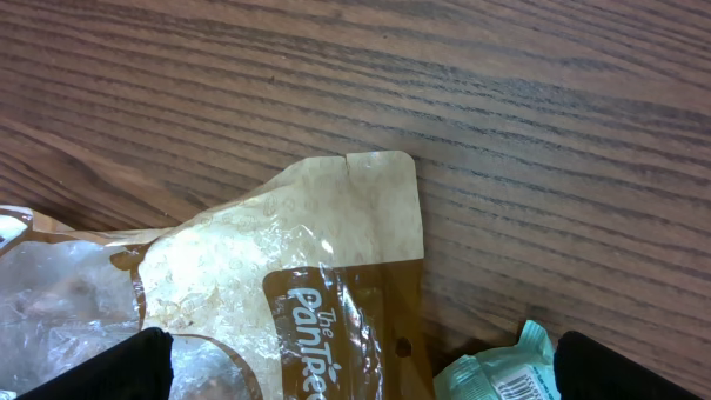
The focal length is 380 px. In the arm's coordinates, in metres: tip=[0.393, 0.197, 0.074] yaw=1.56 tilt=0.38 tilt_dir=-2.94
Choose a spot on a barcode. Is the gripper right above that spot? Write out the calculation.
Barcode: at (518, 390)
Spot straight below the gripper: (383, 294)
Error right in the picture ≈ 0.054 m
Error up in the picture ≈ -0.040 m
Picture right, in the arm's axes = (cos(yaw), sin(yaw)) = (cos(1.56), sin(1.56)) = (0.011, 1.000)
Picture up, in the arm's axes = (-sin(yaw), cos(yaw)) = (-1.000, 0.011)
Move = error right × picture right + error up × picture up = 0.054 × (0.011, 1.000) + (-0.040) × (-1.000, 0.011) = (0.041, 0.054) m
New position = tip + move = (0.393, 0.197) + (0.041, 0.054) = (0.434, 0.251) m
Length of the move = √(0.041² + 0.054²) = 0.068 m
Lined up (within 0.02 m)? 0.068 ≥ 0.02, so no
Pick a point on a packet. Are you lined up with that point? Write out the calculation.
Packet: at (495, 387)
Spot straight below the gripper: (383, 294)
Error right in the picture ≈ 0.045 m
Error up in the picture ≈ -0.040 m
Picture right, in the arm's axes = (cos(yaw), sin(yaw)) = (cos(1.56), sin(1.56)) = (0.011, 1.000)
Picture up, in the arm's axes = (-sin(yaw), cos(yaw)) = (-1.000, 0.011)
Move = error right × picture right + error up × picture up = 0.045 × (0.011, 1.000) + (-0.040) × (-1.000, 0.011) = (0.040, 0.045) m
New position = tip + move = (0.393, 0.197) + (0.040, 0.045) = (0.433, 0.242) m
Length of the move = √(0.040² + 0.045²) = 0.060 m
Lined up (within 0.02 m)? 0.060 ≥ 0.02, so no
